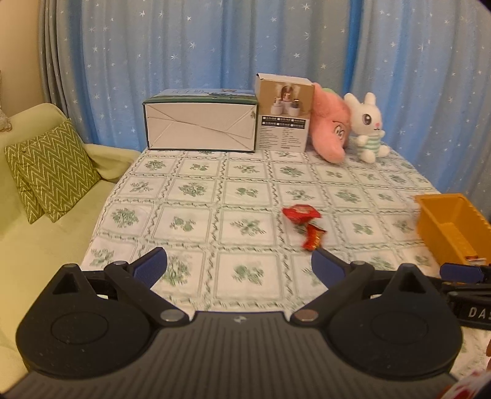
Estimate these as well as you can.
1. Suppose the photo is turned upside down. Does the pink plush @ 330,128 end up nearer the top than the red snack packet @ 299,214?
no
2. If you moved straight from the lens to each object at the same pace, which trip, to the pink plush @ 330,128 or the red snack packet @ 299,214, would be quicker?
the red snack packet
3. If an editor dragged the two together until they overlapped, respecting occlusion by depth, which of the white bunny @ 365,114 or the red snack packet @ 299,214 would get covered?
the white bunny
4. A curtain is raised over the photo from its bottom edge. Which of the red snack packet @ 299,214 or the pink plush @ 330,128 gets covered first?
the red snack packet
